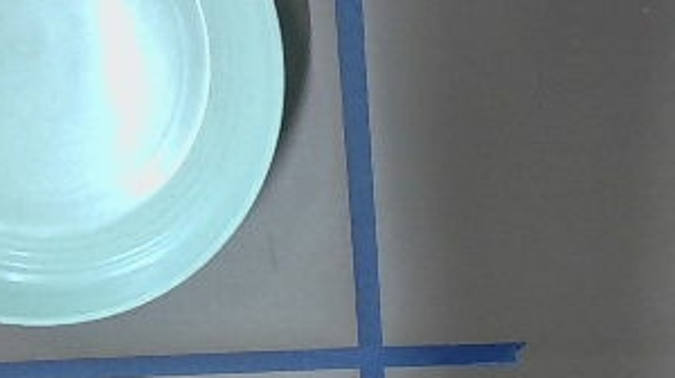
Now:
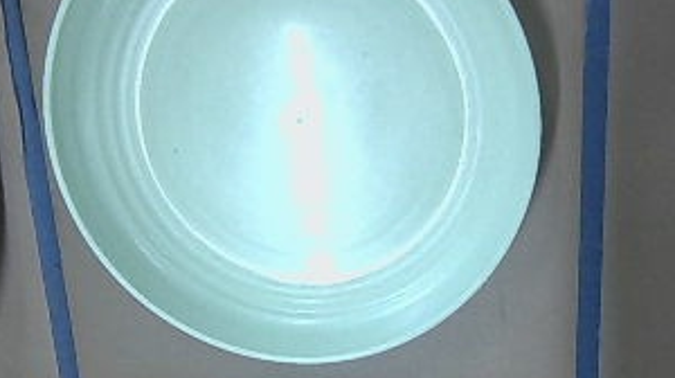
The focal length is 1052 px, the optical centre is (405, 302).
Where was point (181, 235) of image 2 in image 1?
out of view
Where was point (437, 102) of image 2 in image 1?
[174, 27]
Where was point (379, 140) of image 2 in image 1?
[114, 72]
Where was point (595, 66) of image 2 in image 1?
out of view
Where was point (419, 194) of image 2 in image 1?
[165, 131]
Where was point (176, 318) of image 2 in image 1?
out of view
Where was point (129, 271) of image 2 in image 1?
out of view
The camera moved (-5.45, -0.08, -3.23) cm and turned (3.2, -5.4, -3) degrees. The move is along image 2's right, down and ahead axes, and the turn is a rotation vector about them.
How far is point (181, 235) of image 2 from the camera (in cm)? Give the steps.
In image 1: out of view, so can't triangulate
Estimated depth: about 44.9 cm
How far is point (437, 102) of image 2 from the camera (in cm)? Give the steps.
In image 1: (174, 27)
Lens distortion: small
Corrected for the turn = (174, 27) rotated by (-3.2, 5.4, 3) degrees = (291, 84)
Parallax in x = 291 - 437 = -146 px
Pixels from centre = 291 - 405 = -114 px
Depth = (focal length * move right - pixels from centre * move ahead) / parallax = (1052 * (-5.45) - (-114) * (-3.23)) / (-146) = (-5733.4 - 368.22) / (-146) = -6101.62 / (-146) = 41.8 cm
